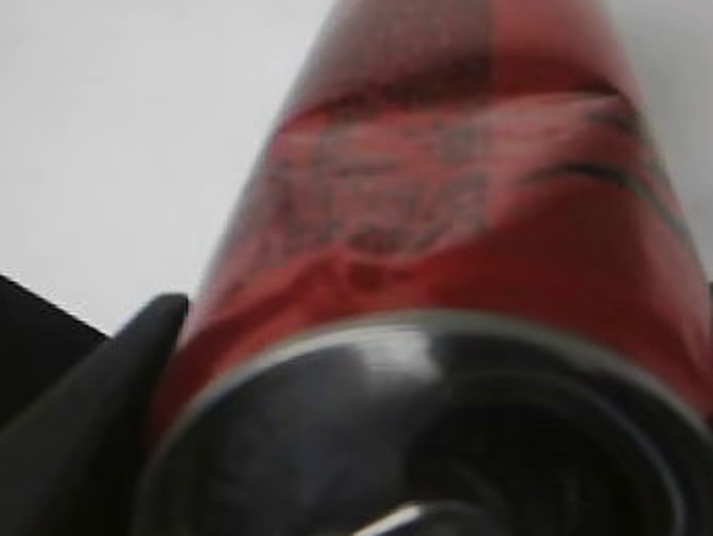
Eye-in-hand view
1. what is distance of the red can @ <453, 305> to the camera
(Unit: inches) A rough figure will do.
About 3 in
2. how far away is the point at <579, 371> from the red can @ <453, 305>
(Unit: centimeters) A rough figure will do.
About 1 cm
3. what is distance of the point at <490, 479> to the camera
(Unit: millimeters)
About 82 mm
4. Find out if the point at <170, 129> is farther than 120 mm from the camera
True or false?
True
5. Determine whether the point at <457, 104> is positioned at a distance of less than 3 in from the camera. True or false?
False
